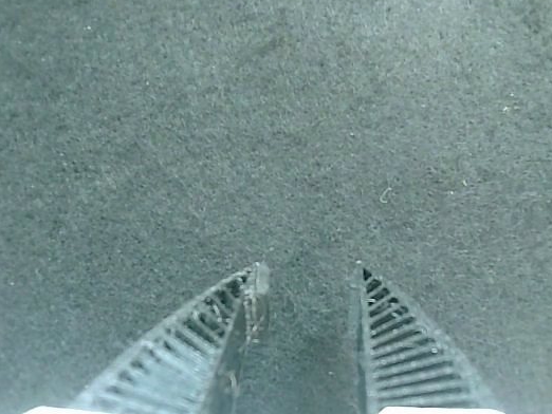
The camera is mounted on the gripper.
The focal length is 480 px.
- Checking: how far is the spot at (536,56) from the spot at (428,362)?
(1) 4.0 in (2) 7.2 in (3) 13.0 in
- (1) 4.0 in
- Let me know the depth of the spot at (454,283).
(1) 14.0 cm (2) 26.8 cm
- (1) 14.0 cm
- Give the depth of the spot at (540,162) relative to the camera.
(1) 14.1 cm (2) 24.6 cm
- (1) 14.1 cm
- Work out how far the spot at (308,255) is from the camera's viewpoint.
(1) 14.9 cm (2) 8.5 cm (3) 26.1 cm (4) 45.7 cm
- (1) 14.9 cm
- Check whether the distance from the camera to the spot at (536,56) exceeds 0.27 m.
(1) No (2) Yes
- (1) No
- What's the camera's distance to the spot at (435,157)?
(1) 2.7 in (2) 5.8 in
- (2) 5.8 in
